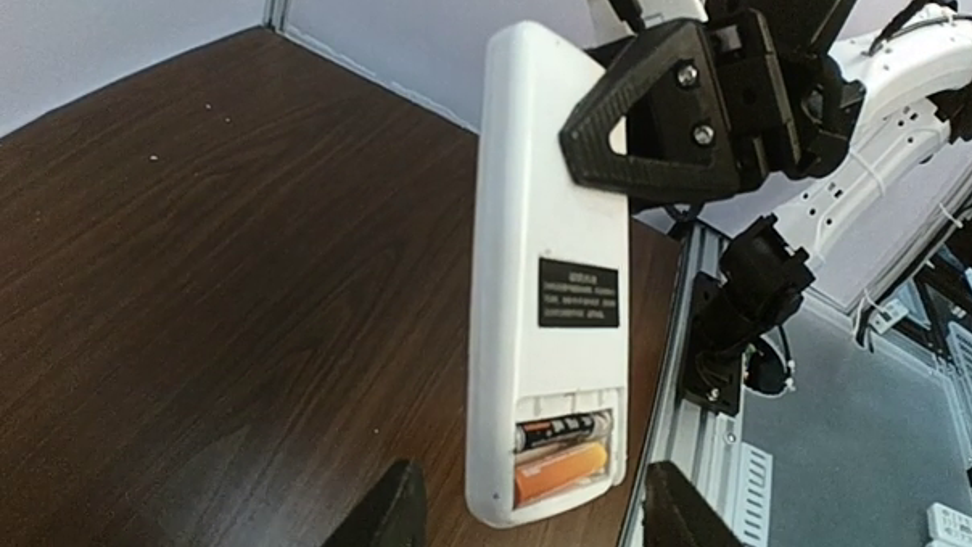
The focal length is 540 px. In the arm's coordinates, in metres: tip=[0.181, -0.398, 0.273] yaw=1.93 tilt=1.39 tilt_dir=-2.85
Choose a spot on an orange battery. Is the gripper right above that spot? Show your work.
Orange battery: at (538, 478)
Going straight down, the gripper lands at: (496, 526)
Offset right in the picture ≈ 0.009 m
Offset up in the picture ≈ 0.014 m
Picture right, in the arm's axes = (cos(yaw), sin(yaw)) = (cos(1.93), sin(1.93)) = (-0.352, 0.936)
Picture up, in the arm's axes = (-sin(yaw), cos(yaw)) = (-0.936, -0.352)
Move = offset right × picture right + offset up × picture up = 0.009 × (-0.352, 0.936) + 0.014 × (-0.936, -0.352) = (-0.016, 0.003) m
New position = tip + move = (0.181, -0.398) + (-0.016, 0.003) = (0.165, -0.395) m
Length of the move = √((-0.016)² + 0.003²) = 0.016 m
Lined up (within 0.02 m)? 0.016 < 0.02, so yes
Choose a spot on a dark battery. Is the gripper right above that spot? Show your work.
Dark battery: at (535, 435)
Going straight down, the gripper lands at: (496, 526)
Offset right in the picture ≈ 0.006 m
Offset up in the picture ≈ 0.021 m
Picture right, in the arm's axes = (cos(yaw), sin(yaw)) = (cos(1.93), sin(1.93)) = (-0.352, 0.936)
Picture up, in the arm's axes = (-sin(yaw), cos(yaw)) = (-0.936, -0.352)
Move = offset right × picture right + offset up × picture up = 0.006 × (-0.352, 0.936) + 0.021 × (-0.936, -0.352) = (-0.022, -0.002) m
New position = tip + move = (0.181, -0.398) + (-0.022, -0.002) = (0.159, -0.400) m
Length of the move = √((-0.022)² + (-0.002)²) = 0.022 m
Lined up (within 0.02 m)? 0.022 ≥ 0.02, so no
